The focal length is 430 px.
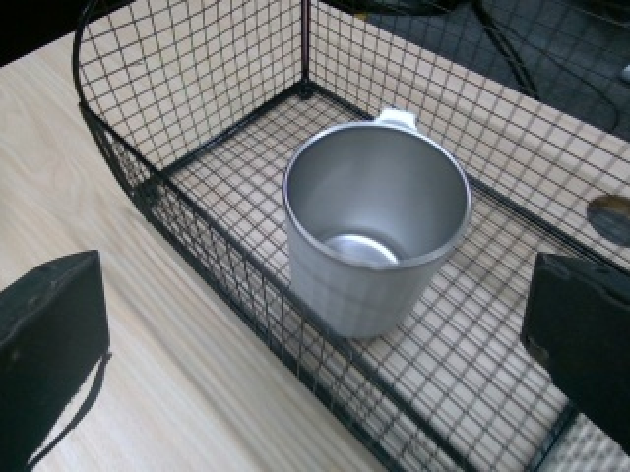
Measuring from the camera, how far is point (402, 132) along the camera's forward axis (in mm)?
235

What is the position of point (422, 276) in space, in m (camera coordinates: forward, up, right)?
(0.207, -0.019, 0.050)

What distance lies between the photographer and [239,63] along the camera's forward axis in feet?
1.427

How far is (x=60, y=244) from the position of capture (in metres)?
0.311

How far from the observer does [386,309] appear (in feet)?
0.756

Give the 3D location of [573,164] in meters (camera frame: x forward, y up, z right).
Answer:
(0.364, 0.058, 0.207)

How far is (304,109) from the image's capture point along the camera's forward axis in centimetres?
39.7

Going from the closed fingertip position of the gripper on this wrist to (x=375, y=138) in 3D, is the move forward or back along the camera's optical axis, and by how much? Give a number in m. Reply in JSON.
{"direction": "forward", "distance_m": 0.130}

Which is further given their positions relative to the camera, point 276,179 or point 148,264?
point 276,179

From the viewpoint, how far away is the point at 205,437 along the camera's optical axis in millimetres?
242

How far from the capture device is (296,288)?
10.17 inches

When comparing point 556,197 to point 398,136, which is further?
point 556,197

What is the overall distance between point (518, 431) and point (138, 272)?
260 mm

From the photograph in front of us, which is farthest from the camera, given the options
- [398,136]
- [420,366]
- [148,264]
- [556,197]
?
[556,197]

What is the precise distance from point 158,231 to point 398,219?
17.6cm

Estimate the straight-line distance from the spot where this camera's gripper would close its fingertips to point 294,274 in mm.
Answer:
135

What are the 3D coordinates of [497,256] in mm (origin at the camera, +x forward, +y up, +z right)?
(313, -15, 127)

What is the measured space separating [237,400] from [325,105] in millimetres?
272

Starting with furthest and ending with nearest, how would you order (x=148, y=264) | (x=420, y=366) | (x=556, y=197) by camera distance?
(x=556, y=197)
(x=148, y=264)
(x=420, y=366)

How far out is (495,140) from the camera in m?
0.374

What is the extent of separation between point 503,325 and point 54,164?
376 mm

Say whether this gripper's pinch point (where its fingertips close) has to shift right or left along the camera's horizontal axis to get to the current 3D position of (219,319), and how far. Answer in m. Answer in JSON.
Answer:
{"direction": "left", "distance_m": 0.062}

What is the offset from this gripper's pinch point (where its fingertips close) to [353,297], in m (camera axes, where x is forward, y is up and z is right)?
(0.104, -0.025, 0.021)

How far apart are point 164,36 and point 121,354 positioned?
14.29 inches

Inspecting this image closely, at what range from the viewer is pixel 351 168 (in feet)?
0.856

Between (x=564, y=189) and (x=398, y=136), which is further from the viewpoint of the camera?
(x=564, y=189)

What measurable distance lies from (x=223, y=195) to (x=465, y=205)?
0.192 meters
